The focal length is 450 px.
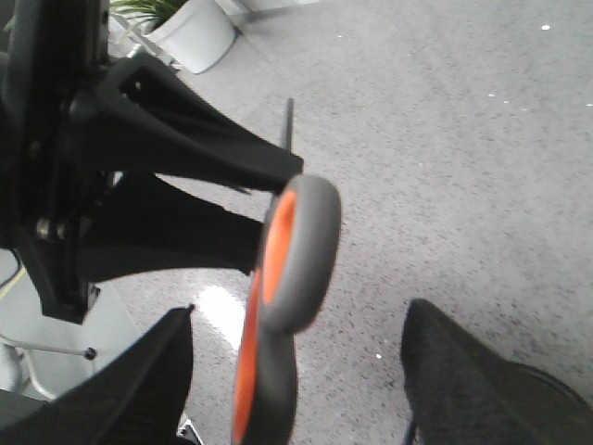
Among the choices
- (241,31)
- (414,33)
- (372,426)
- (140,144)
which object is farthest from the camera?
(241,31)

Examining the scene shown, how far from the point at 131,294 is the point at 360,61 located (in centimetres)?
47.3

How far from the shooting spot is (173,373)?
0.096 m

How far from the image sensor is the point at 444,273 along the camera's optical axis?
1.219 ft

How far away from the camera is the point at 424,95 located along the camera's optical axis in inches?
20.63

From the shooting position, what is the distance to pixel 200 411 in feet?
1.462

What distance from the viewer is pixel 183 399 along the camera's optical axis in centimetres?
10.4

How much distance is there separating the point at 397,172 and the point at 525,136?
4.86 inches

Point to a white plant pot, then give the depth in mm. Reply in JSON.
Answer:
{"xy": [195, 33], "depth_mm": 1015}

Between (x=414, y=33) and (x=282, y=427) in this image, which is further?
(x=414, y=33)

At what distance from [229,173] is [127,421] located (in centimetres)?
9.1

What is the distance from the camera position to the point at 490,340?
1.046 feet

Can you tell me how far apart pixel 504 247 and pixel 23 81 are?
332 millimetres

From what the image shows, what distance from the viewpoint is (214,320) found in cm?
51.4

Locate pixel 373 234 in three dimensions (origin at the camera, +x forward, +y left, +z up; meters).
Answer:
(0.443, -0.072, -0.021)

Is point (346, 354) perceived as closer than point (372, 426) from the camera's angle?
No

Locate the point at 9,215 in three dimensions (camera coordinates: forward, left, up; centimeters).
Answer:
(15.0, 9.5, -0.1)

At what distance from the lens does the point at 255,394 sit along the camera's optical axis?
107 millimetres
